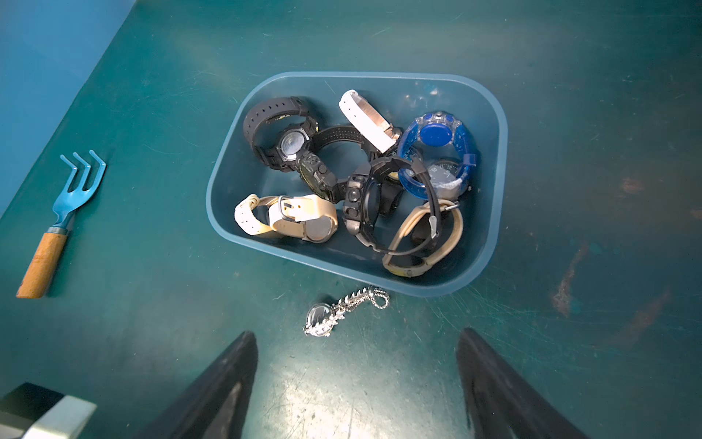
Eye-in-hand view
Input: Tell me if the tool tip is pointed at the silver pendant watch @ (323, 323) with no more than 5 cm of miss.
(A) Yes
(B) No
Output: (B) No
Input: If the end effector should aim straight at the storage box @ (495, 197), what in-plane move is needed?
(A) left 9.8 cm; down 2.1 cm
(B) right 9.8 cm; up 2.1 cm
(C) left 9.8 cm; up 2.1 cm
(D) right 9.8 cm; down 2.1 cm
Output: (B) right 9.8 cm; up 2.1 cm
Input: How far ahead along the tool axis is the storage box @ (495, 197) from the TCP?
(A) 15.3 cm
(B) 41.4 cm
(C) 25.2 cm
(D) 9.3 cm
Output: (D) 9.3 cm
